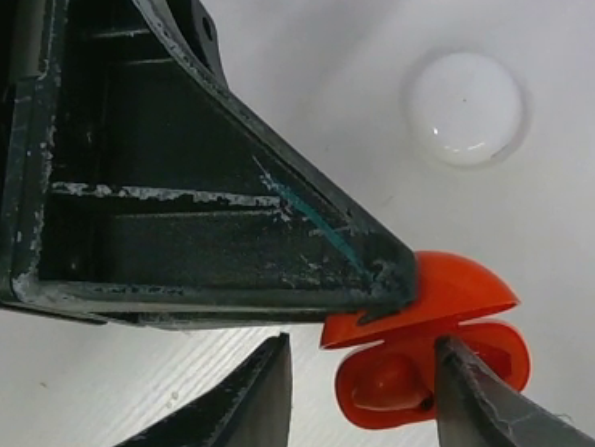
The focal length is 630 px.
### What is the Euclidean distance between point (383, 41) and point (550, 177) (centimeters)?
10.2 cm

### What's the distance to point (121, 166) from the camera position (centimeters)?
15.1 cm

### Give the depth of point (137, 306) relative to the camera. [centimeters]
13.6 cm

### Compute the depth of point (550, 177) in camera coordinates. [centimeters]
27.2 cm

